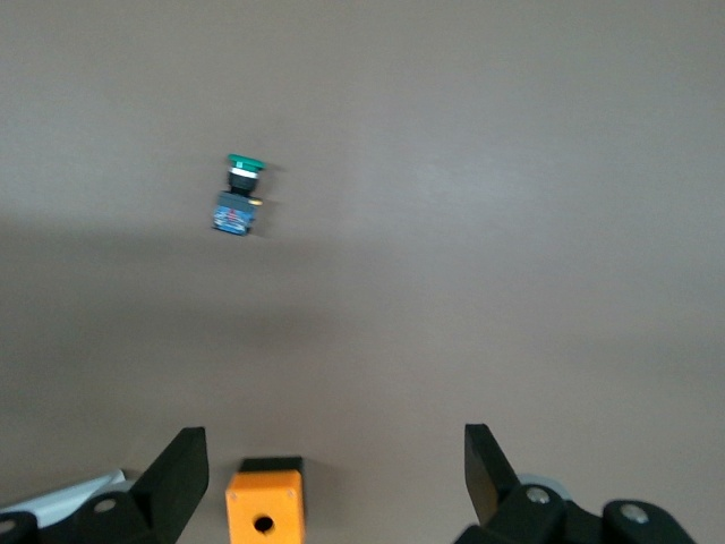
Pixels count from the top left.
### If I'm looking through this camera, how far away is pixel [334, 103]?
45.2cm.

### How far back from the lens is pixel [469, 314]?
48.4cm.

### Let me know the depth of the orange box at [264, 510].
45.1cm.

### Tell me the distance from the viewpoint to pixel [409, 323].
48.5cm.

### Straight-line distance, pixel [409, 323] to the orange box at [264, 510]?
24.7cm.

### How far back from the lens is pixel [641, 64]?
44.6cm.

